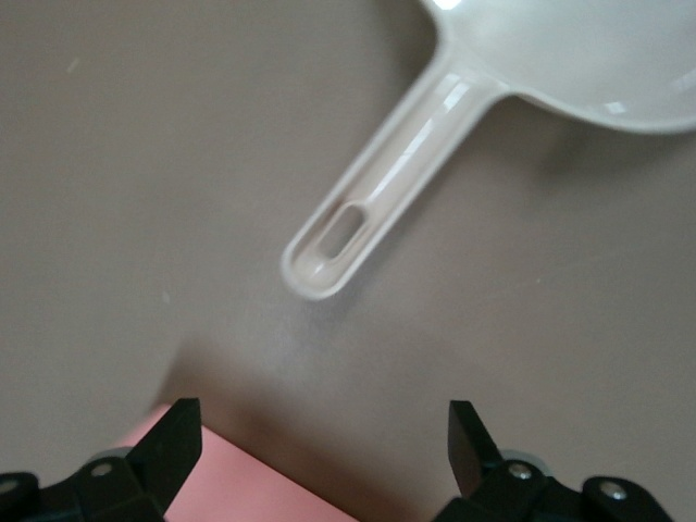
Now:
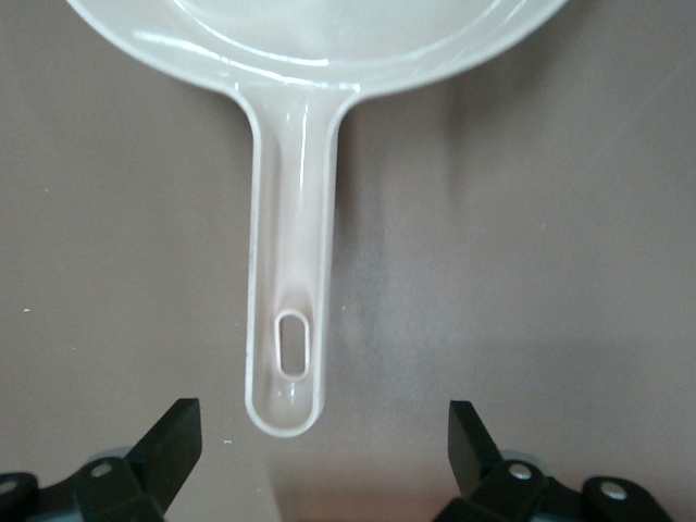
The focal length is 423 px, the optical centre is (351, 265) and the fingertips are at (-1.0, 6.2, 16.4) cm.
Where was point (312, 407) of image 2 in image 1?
[336, 283]
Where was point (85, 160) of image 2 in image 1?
out of view
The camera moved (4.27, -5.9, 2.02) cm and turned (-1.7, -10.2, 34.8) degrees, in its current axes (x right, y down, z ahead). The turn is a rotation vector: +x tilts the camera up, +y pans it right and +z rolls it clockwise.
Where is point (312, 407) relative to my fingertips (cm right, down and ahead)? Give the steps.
Same point in image 1: (336, 283)
Lens distortion: small
Corrected for the turn = (336, 283) rotated by (1.7, 10.2, -34.8) degrees = (417, 254)
Parallax in y = 254 - 407 = -153 px
Pixels from centre = 254 - 265 = -11 px
Depth = (focal length × move down - pixels from centre × move ahead) / parallax = (423 × (-5.9) - (-11) × 2.02) / (-153) = (-2495.7 - (-22.22)) / (-153) = -2473.48 / (-153) = 16.2 cm
Right of the camera = (x - centre x) × depth / focal length = (312 - 351) × 16.2 / 423 = -1.5 cm
Down from the camera = (y - centre y) × depth / focal length = (407 - 265) × 16.2 / 423 = 5.4 cm
Offset = (right, down, depth) - fingertips = (-1.5, 5.4, 16.2) - (-1.0, 6.2, 16.4) = (-0.5, -0.8, -0.2) cm
Would closing now pinch that exact spot? yes
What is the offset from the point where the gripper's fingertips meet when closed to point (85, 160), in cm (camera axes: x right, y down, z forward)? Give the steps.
Same point in image 1: out of view, so can't triangulate
Estimated depth ≈ 23.8 cm
Right of the camera ≈ -15.2 cm
Down from the camera ≈ -6.0 cm
Offset = (right, down, depth) - fingertips = (-15.2, -6.0, 23.8) - (-1.0, 6.2, 16.4) = (-14.2, -12.2, 7.4) cm
Would closing now pinch that exact spot? no
